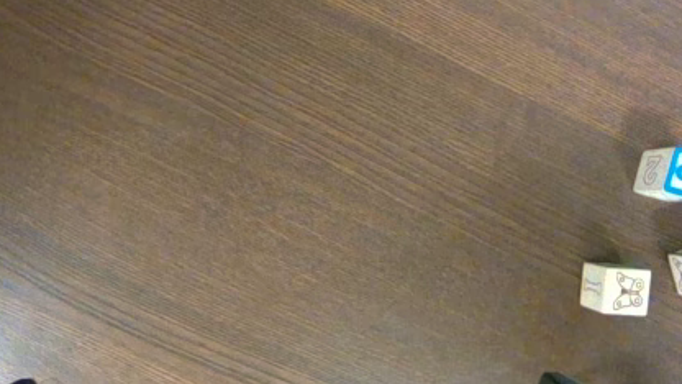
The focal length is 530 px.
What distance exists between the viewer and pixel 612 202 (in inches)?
15.38

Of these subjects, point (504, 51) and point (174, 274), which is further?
point (504, 51)

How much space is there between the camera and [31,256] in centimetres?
35.0

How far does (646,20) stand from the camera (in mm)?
394

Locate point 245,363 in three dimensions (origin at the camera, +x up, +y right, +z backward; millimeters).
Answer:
(-120, -68, -364)

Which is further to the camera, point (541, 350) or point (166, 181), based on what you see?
point (541, 350)

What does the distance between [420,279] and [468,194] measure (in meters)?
0.068

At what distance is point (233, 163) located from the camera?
36.5 cm

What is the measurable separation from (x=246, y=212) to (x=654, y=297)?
0.295m

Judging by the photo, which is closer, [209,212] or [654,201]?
[209,212]

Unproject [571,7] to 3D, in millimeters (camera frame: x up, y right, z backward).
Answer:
(127, 158, -389)

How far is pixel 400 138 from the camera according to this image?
377mm

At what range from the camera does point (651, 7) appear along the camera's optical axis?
0.394 m

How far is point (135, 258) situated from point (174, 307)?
4.4 cm

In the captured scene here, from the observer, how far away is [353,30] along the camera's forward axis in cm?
37.4

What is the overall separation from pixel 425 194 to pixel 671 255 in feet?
0.578

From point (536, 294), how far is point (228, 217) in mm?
223

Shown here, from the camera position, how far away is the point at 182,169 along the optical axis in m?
0.361

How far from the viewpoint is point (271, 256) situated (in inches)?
14.44

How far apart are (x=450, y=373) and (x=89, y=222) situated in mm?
274

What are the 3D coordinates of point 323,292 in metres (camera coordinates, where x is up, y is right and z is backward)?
(-0.071, -0.013, -0.370)
